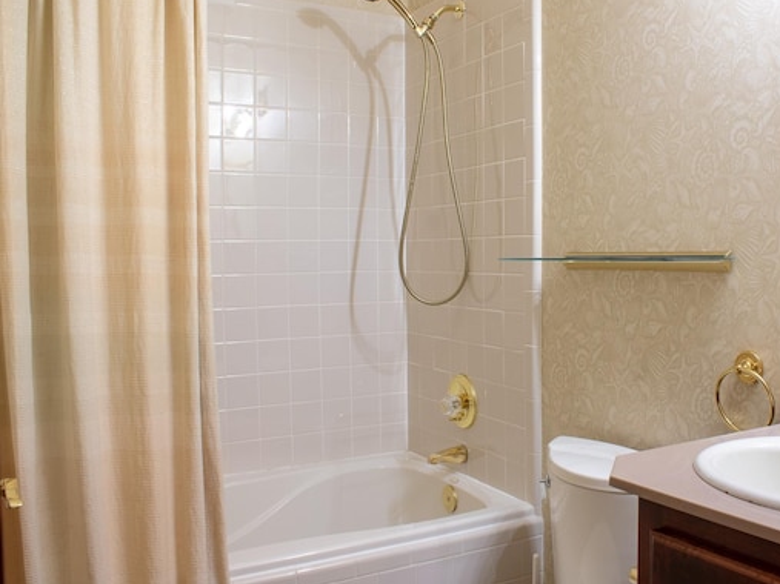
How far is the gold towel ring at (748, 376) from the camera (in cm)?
156.6
